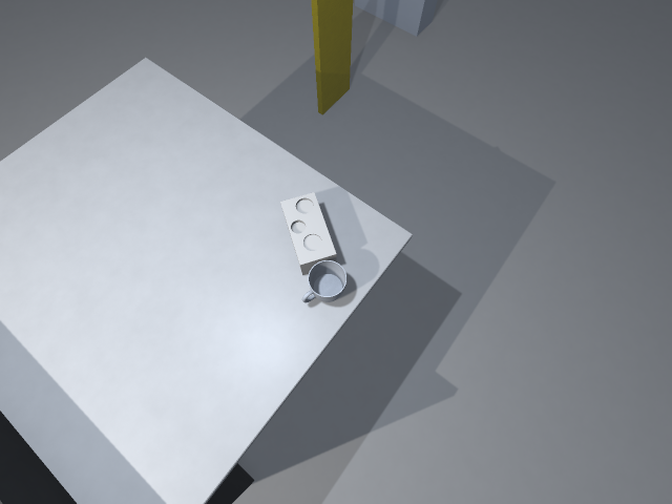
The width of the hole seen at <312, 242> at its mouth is 44 millimetres.
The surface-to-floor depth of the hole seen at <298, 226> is 11 millimetres.
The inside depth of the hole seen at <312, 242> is 5 millimetres.
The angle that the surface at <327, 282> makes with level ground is 0°.
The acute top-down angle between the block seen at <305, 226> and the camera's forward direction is 18°.
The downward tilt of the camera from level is 67°.
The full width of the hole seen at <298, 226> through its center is 36 millimetres.
